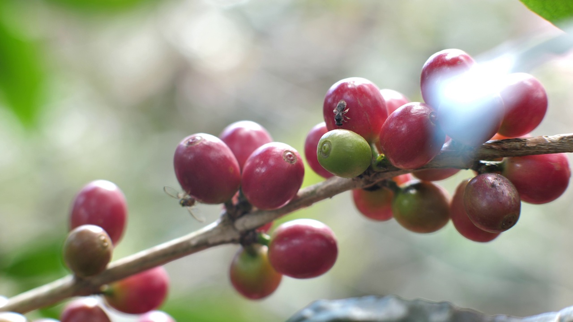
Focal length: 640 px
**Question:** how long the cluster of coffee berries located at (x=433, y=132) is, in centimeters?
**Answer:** 5.0 cm

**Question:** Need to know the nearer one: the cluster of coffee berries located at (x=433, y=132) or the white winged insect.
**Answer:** The cluster of coffee berries

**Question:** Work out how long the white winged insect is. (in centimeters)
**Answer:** 1.1 cm

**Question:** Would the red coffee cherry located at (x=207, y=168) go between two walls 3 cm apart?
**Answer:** Yes

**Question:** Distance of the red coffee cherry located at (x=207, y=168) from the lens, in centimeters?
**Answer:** 13.2 cm

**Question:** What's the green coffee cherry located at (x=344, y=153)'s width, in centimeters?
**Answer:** 1.0 cm

